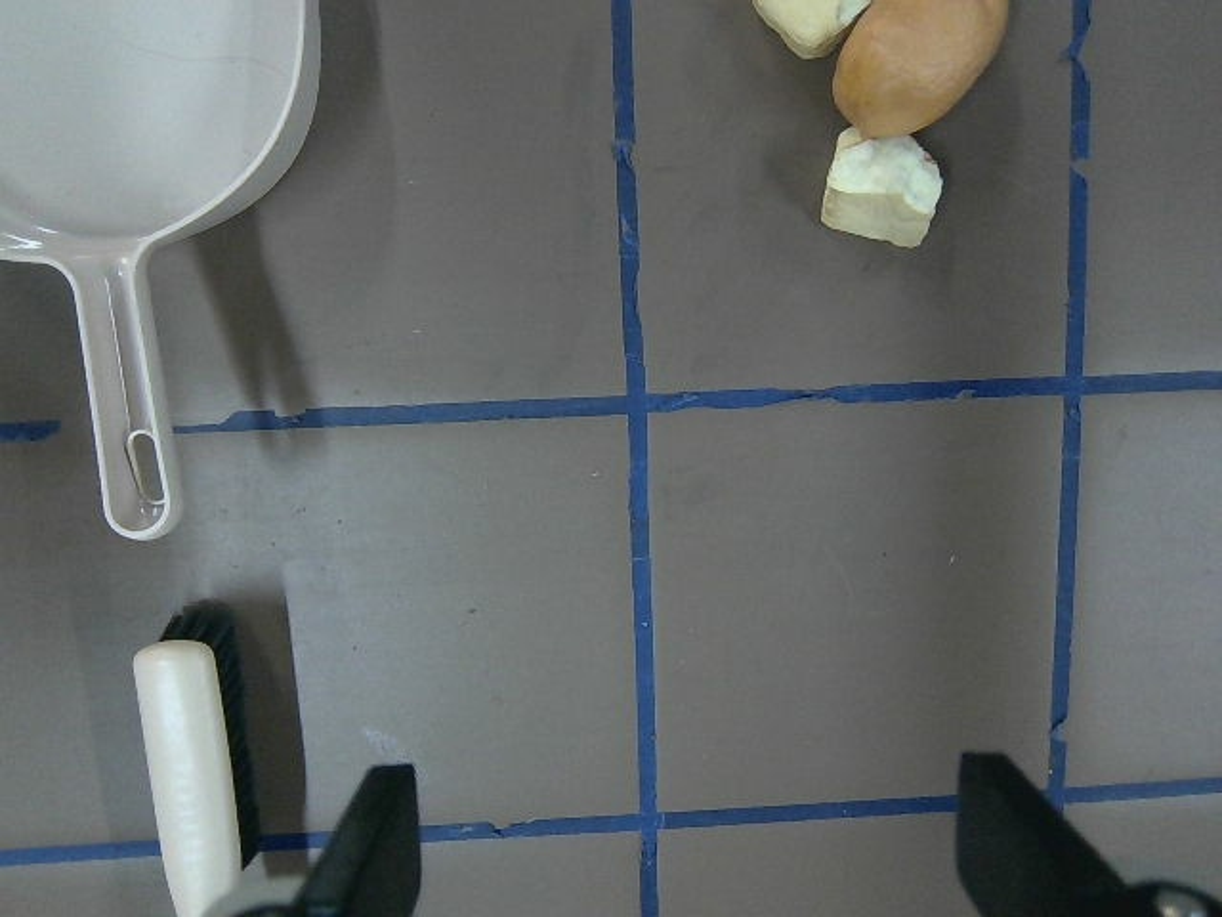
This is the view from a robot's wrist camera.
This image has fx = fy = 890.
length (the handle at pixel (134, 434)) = 129 mm
